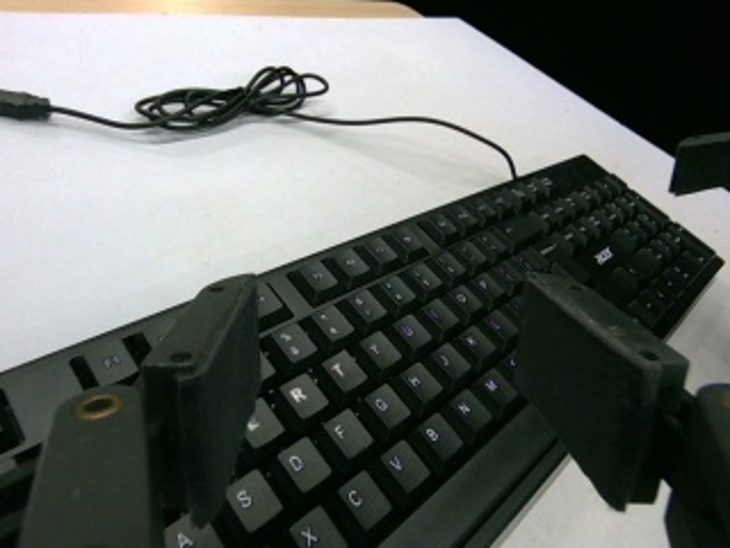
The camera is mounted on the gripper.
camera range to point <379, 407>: 18 cm
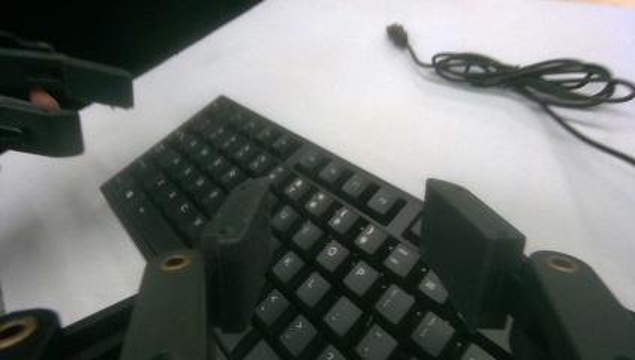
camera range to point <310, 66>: 32 cm
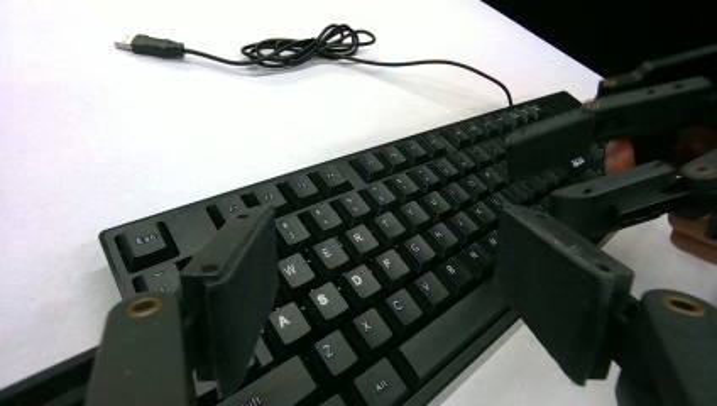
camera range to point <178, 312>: 6 cm
